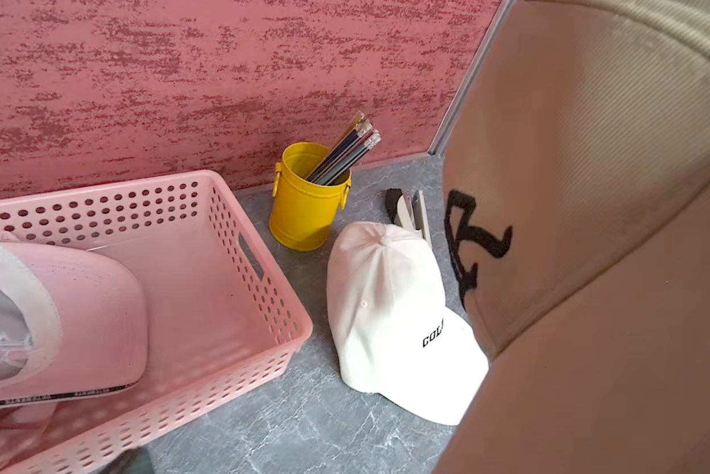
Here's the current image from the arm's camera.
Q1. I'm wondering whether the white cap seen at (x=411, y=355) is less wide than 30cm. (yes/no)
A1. Yes.

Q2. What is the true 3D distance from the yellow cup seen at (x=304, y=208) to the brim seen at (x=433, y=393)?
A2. Around 26.8cm.

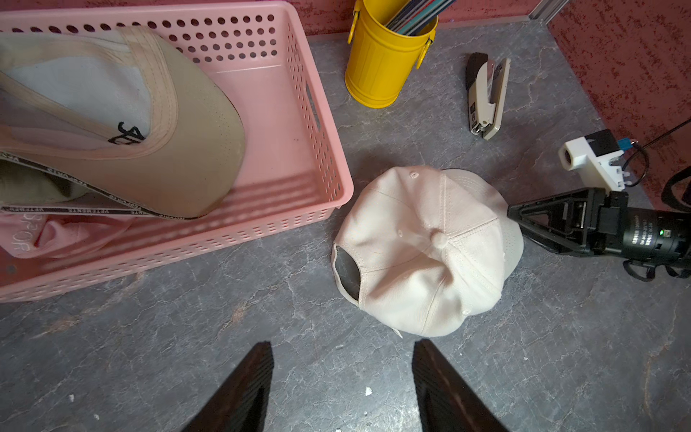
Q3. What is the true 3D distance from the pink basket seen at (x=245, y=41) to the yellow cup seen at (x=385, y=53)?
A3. Around 18.3cm.

